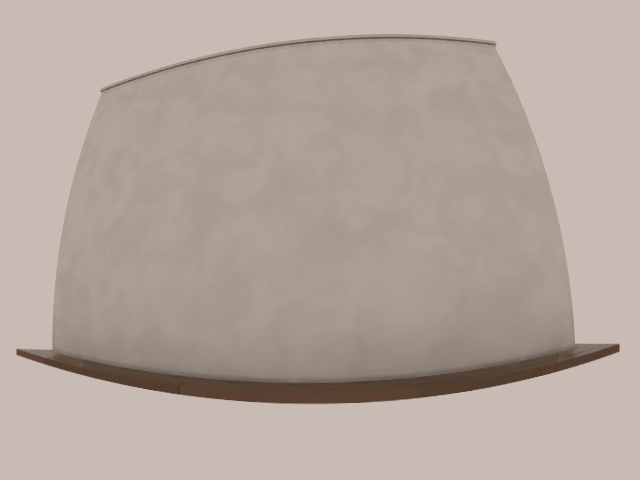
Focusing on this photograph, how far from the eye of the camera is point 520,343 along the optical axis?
1582 mm

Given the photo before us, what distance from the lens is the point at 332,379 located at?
1653 millimetres

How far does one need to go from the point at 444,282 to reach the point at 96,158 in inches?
115.41

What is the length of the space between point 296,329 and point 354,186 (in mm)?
931

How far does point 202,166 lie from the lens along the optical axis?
2.096 meters

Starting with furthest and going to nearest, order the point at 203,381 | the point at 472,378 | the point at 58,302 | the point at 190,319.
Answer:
the point at 58,302 → the point at 190,319 → the point at 203,381 → the point at 472,378

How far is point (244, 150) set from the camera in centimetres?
209.3

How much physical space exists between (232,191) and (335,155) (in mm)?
716

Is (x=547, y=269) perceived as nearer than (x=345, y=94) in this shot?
Yes

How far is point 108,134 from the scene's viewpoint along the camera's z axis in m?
2.324

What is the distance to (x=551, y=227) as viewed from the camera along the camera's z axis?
1742 millimetres

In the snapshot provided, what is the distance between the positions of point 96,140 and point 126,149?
0.489m

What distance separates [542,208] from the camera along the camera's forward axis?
70.17 inches

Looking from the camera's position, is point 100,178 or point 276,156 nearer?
point 276,156

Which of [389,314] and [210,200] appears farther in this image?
[210,200]

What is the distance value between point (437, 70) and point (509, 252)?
1505 millimetres

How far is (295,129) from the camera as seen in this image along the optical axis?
2.098 m

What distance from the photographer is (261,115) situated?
2.163 metres

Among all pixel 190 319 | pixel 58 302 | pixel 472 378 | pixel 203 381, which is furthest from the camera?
pixel 58 302

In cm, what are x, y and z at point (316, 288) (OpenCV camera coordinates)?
(-2.0, 27.8, 179.9)

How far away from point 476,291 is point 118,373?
220.5cm

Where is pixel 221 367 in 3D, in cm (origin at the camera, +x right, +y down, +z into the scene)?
(-58.8, 76.1, 172.2)

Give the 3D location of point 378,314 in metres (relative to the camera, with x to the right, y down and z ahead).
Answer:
(0.329, 0.419, 1.726)
